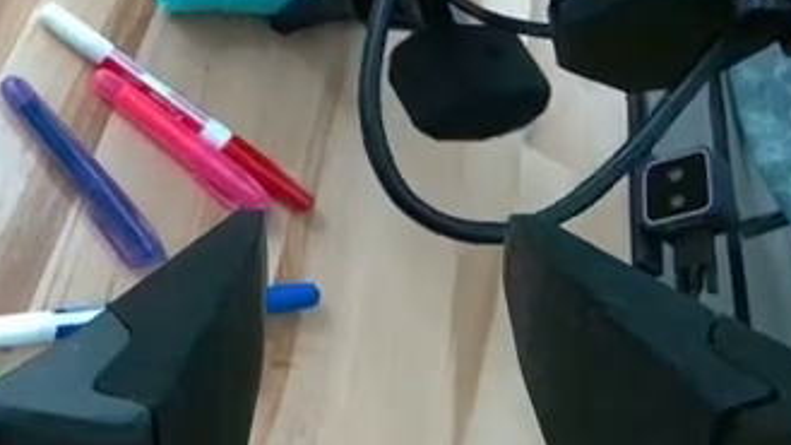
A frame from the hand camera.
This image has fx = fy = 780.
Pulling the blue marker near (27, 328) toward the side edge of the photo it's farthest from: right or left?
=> right
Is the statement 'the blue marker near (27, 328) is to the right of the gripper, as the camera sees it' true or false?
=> false
